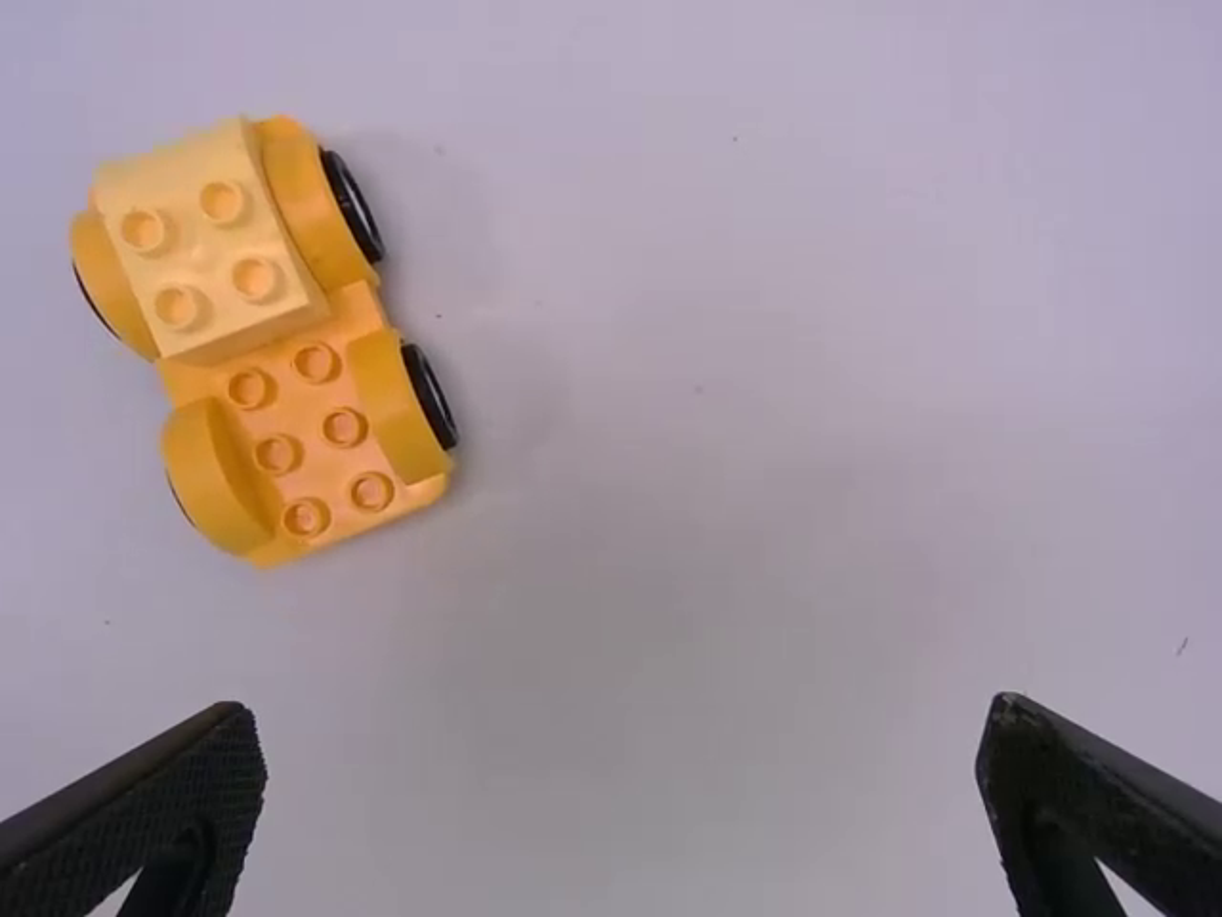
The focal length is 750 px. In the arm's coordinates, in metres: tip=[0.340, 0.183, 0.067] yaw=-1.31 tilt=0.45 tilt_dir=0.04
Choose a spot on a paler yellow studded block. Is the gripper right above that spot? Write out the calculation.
Paler yellow studded block: pixel (226, 247)
Where the gripper would land: (578, 595)
Gap right in the image ≈ -0.070 m
Gap up in the image ≈ 0.078 m
Image right, in the arm's axes = (cos(yaw), sin(yaw)) = (cos(-1.31), sin(-1.31)) = (0.258, -0.966)
Image up, in the arm's axes = (-sin(yaw), cos(yaw)) = (0.966, 0.258)
Move = gap right · image right + gap up · image up = -0.070 · (0.258, -0.966) + 0.078 · (0.966, 0.258) = (0.057, 0.088) m
Target = tip + move = (0.340, 0.183) + (0.057, 0.088) = (0.397, 0.271) m
Distance to move = √(0.057² + 0.088²) = 0.105 m
Lined up (within 0.02 m)? 0.105 ≥ 0.02, so no
